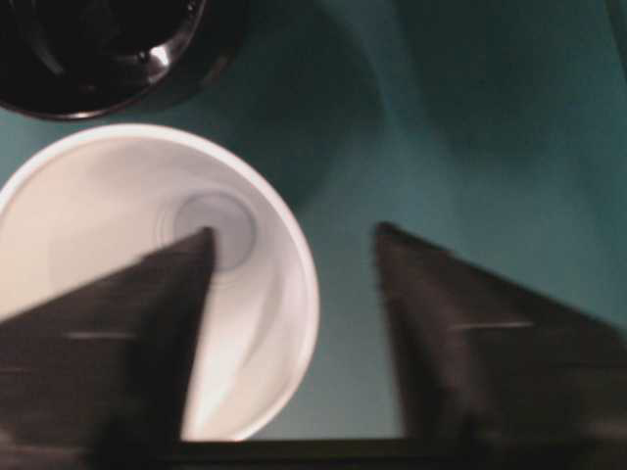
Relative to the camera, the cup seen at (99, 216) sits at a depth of 7.1 inches.
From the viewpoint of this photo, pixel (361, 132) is 8.2 inches away.
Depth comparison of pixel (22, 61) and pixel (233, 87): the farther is pixel (233, 87).
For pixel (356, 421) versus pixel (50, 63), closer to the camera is pixel (50, 63).
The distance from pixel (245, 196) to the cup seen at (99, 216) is 2.0 inches.
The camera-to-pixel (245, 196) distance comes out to 8.4 inches.
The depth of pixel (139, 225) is 8.0 inches.
